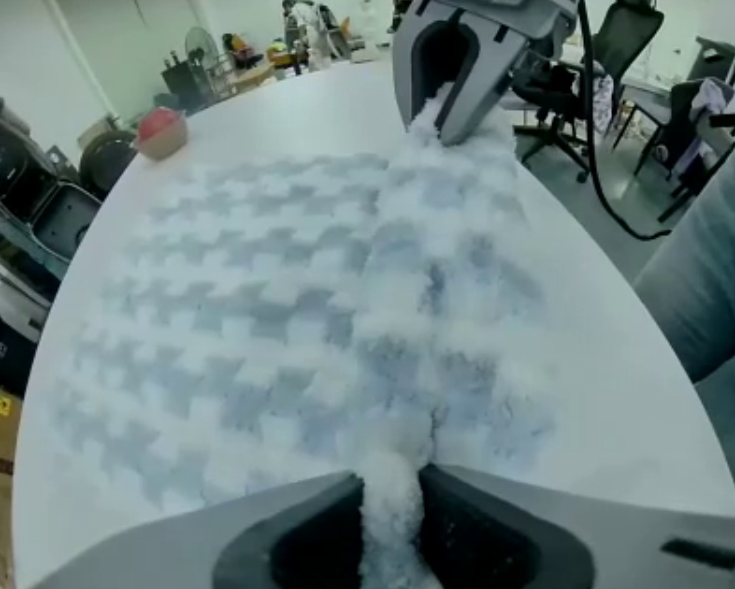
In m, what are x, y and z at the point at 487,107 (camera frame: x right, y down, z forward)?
(0.080, -0.133, 0.172)

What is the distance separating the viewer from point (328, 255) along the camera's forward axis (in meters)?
0.191

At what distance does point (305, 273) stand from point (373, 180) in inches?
4.29

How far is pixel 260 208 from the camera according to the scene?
0.240m

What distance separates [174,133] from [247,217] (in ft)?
1.205

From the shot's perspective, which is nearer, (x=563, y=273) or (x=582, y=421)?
(x=582, y=421)

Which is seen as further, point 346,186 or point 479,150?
point 346,186

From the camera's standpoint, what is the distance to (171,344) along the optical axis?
0.173 meters

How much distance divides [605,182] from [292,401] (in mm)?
2067

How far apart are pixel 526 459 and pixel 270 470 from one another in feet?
0.434

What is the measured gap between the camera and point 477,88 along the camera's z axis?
6.35 inches

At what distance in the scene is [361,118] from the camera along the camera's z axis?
34.9 centimetres

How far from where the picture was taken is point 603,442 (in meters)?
0.105

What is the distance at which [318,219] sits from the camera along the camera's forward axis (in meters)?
0.215

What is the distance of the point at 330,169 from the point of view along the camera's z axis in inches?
10.20

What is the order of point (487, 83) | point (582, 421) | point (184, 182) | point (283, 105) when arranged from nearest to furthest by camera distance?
point (582, 421)
point (487, 83)
point (184, 182)
point (283, 105)

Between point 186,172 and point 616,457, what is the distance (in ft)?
1.692

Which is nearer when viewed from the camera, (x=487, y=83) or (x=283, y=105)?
(x=487, y=83)

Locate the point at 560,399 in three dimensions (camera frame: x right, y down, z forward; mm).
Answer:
(99, 52, 120)

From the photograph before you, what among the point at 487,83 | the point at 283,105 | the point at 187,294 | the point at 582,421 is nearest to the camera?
the point at 582,421

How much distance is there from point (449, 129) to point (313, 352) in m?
0.174

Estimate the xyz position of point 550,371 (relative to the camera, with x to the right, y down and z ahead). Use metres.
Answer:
(0.097, 0.039, 0.129)

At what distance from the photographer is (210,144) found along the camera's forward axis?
41.0 centimetres
